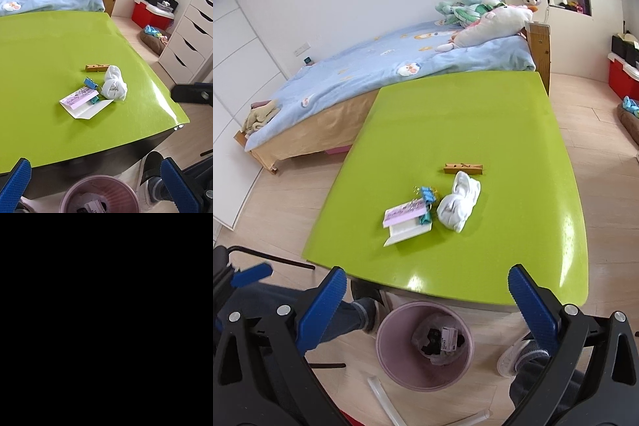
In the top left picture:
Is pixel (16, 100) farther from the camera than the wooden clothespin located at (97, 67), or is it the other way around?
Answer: That would be the wooden clothespin located at (97, 67).
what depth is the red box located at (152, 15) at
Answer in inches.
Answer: Around 57.5 in.
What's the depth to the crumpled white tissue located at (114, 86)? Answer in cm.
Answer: Depth: 30.4 cm.
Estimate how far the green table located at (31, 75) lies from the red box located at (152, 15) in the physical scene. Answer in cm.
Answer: About 159.8 cm.
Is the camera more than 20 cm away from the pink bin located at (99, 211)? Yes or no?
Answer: Yes.
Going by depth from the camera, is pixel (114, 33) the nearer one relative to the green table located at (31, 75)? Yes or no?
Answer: No.
